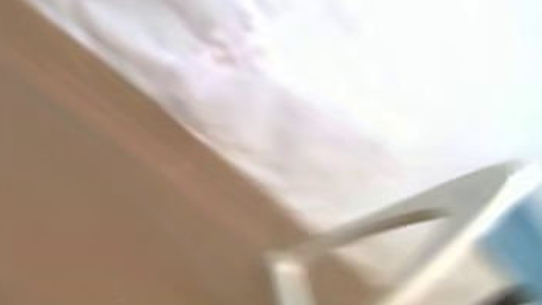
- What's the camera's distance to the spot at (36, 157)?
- 37.1 centimetres
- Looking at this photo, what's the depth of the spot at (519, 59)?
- 76.9 centimetres
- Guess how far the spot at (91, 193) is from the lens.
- 40.2 centimetres
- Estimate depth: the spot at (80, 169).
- 41.1 centimetres
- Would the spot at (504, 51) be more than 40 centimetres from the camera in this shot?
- Yes
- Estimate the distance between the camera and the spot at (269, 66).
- 66.4 centimetres
